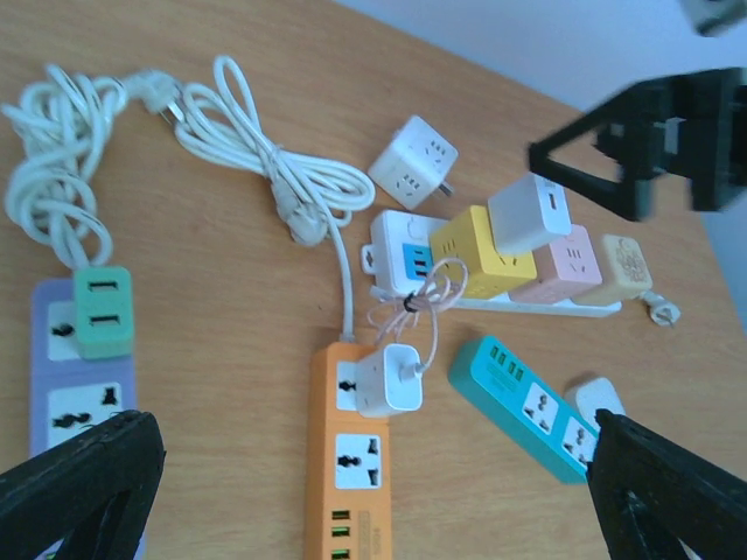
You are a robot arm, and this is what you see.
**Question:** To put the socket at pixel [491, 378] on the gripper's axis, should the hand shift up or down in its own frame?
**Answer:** Down.

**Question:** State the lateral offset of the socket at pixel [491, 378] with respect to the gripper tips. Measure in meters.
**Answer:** 0.098 meters to the right.

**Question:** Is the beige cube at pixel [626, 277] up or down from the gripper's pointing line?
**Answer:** Down.

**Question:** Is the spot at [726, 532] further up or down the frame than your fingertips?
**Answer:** Down.

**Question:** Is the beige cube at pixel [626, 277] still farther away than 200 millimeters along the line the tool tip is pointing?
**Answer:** Yes.

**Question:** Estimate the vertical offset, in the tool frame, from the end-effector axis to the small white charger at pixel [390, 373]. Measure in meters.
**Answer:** 0.111 meters down.

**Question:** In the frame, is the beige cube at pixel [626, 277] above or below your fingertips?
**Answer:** Above.

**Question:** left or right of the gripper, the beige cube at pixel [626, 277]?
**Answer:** Right.

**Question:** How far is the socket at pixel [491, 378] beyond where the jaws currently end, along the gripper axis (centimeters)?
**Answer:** Around 23.8 centimeters.

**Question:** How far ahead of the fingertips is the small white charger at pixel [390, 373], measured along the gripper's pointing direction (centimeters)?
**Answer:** Around 16.4 centimeters.

